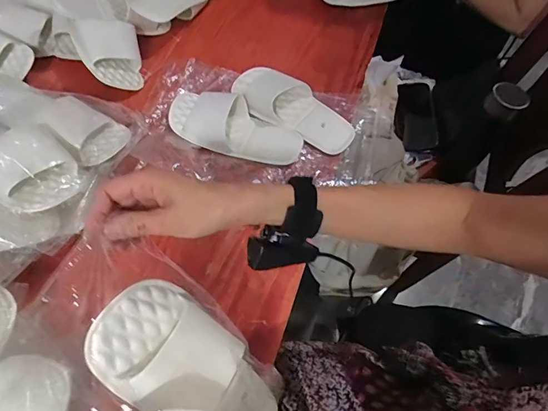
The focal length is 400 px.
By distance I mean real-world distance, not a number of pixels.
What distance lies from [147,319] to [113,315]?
1.33 inches

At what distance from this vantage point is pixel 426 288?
1153 millimetres

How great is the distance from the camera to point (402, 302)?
3.904 feet

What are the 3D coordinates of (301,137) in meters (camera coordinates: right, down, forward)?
(0.048, -0.118, 0.686)

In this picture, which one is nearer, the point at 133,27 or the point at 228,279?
the point at 228,279

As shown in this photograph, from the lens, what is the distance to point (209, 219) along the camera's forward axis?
1.123 ft

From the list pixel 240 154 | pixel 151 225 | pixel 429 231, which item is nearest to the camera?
pixel 151 225

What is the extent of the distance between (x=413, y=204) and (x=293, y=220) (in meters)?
0.111

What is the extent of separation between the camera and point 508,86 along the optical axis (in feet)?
2.136

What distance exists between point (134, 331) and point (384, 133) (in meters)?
0.592

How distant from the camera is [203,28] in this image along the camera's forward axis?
0.841 m

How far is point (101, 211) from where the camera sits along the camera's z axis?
1.082ft

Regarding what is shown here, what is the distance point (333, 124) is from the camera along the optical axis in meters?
0.712

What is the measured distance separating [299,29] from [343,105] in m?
0.271

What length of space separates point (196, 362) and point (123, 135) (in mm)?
386

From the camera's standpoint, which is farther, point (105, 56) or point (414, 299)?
point (414, 299)

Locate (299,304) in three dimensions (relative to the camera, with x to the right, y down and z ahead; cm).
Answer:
(6.1, 23.9, 95.4)

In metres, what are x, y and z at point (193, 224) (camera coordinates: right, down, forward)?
(-0.069, 0.016, 0.340)

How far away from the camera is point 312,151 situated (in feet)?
2.267

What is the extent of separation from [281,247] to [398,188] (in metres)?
0.127

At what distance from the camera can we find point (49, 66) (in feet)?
2.463

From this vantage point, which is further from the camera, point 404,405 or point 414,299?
point 414,299

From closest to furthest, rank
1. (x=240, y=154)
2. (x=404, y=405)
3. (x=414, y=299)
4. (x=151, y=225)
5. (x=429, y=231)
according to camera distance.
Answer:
(x=151, y=225)
(x=429, y=231)
(x=404, y=405)
(x=240, y=154)
(x=414, y=299)
